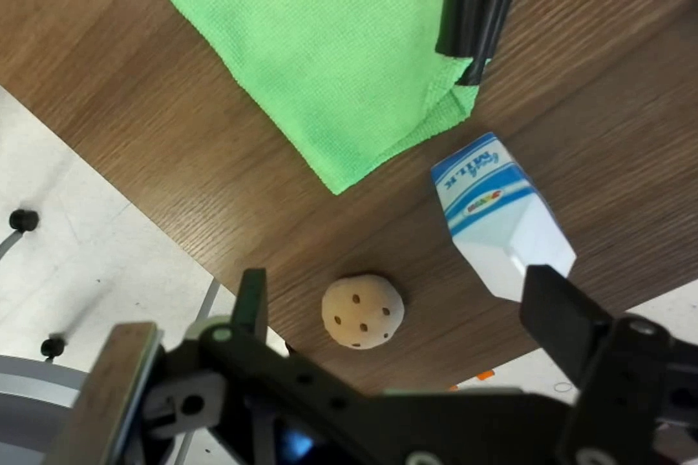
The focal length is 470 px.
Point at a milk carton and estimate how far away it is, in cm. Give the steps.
Location: (502, 217)
Endpoints: (457, 248), (541, 196)
Size in the image = sqrt((541 - 457)^2 + (248 - 196)^2) = 99 px
Physical size: about 3.9 cm
Distance from the camera = focal length * physical size / size in the image = 470 * 3.9 / 99 = 18.5 cm
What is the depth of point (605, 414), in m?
0.079
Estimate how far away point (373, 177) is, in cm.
28.1
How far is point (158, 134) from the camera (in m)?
0.282
